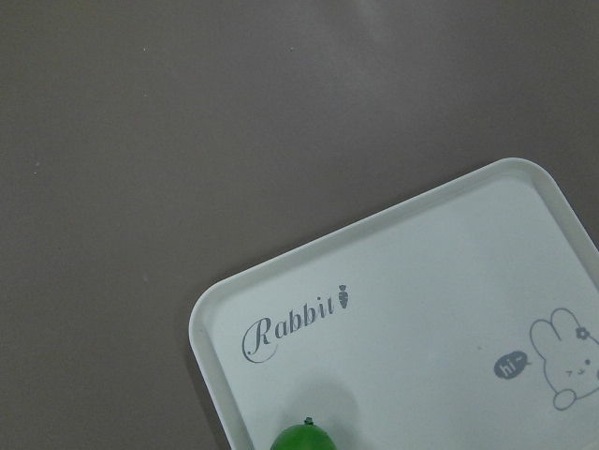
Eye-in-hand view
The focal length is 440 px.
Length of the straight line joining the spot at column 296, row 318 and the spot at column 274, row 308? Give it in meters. 0.017 meters.
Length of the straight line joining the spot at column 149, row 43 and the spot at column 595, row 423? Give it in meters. 0.454 meters.
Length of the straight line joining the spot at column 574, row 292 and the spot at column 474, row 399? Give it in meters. 0.117 meters.
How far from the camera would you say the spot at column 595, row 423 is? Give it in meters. 0.311 meters.
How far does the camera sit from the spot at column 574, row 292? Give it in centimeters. 33.6 centimeters.
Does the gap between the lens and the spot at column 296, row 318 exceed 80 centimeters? Nope.
